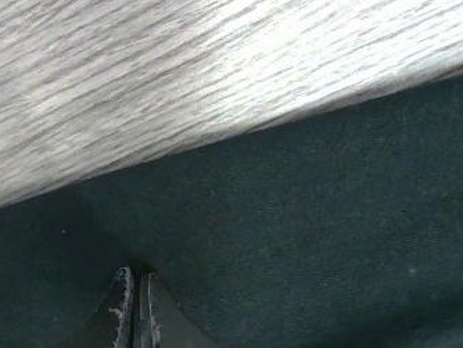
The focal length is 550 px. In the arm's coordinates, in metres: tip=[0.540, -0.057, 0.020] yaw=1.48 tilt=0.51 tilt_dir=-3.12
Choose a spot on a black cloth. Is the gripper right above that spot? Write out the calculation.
Black cloth: at (417, 222)
Going straight down, the gripper lands at: (140, 281)
Gap right in the picture ≈ 0.071 m
Gap up in the picture ≈ 0.021 m
Picture right, in the arm's axes = (cos(yaw), sin(yaw)) = (cos(1.48), sin(1.48)) = (0.091, 0.996)
Picture up, in the arm's axes = (-sin(yaw), cos(yaw)) = (-0.996, 0.091)
Move = gap right × picture right + gap up × picture up = 0.071 × (0.091, 0.996) + 0.021 × (-0.996, 0.091) = (-0.014, 0.073) m
Goal = tip + move = (0.540, -0.057) + (-0.014, 0.073) = (0.526, 0.016) m
Length of the move = √((-0.014)² + 0.073²) = 0.074 m
Lined up (within 0.02 m)? 0.074 ≥ 0.02, so no
